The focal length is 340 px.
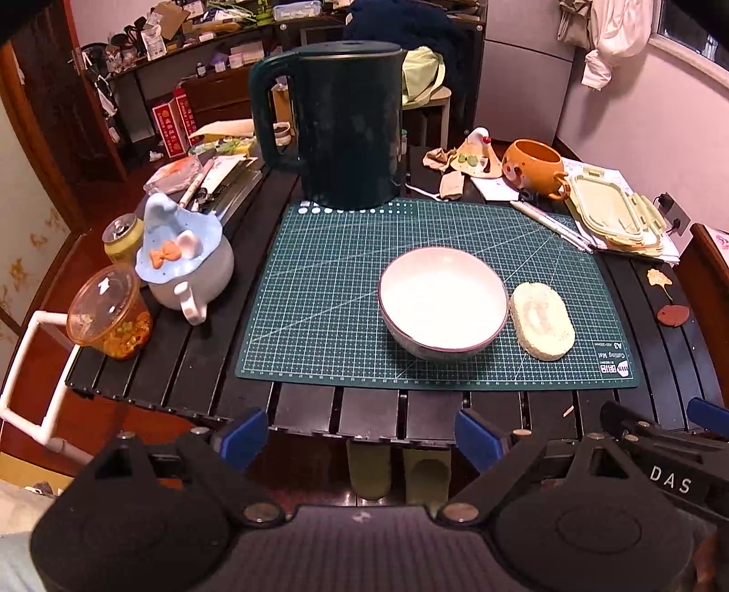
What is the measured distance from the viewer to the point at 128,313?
12.08 inches

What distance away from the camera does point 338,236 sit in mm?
427

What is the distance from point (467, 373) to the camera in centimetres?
31.5

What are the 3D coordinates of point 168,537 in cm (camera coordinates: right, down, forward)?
(-3.6, 3.8, 4.7)

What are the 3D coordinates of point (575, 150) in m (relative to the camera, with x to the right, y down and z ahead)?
(1.188, -1.016, 1.399)

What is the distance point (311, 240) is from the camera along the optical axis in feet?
1.389

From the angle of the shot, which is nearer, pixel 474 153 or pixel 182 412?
pixel 182 412

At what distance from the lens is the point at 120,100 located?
4.877 feet

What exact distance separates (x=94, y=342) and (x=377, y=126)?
418 mm

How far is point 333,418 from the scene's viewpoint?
301 millimetres

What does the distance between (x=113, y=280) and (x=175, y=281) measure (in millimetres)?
99

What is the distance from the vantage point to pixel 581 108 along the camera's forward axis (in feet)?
4.000

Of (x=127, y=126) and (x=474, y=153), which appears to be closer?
(x=474, y=153)

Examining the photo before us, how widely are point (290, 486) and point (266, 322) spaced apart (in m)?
0.619

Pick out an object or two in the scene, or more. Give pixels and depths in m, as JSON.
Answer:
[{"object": "bowl", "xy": [442, 302], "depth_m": 0.292}, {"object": "mat", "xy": [318, 283], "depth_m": 0.382}]

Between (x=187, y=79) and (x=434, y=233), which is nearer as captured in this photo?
(x=434, y=233)

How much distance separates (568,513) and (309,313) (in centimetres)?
32.7

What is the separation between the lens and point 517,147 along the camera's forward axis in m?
0.446
